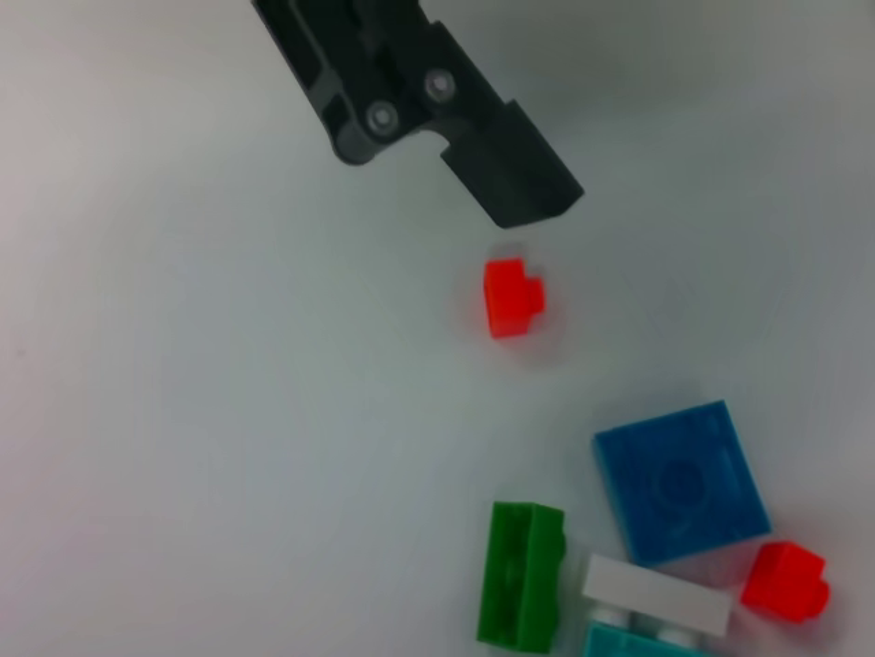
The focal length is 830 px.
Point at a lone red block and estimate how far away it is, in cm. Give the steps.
Location: (513, 296)
Opposite edges: (511, 259), (518, 335)
Size in the image = sqrt((518 - 511)**2 + (335 - 259)**2) = 76 px
Physical size ~ 2.0 cm
Depth = focal length * physical size / size in the image = 830 * 2.0 / 76 = 21.8 cm
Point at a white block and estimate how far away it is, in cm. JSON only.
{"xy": [656, 596], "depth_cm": 18.1}
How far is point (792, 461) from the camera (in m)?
0.20
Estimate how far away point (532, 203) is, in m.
0.15
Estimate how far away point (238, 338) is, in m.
0.21
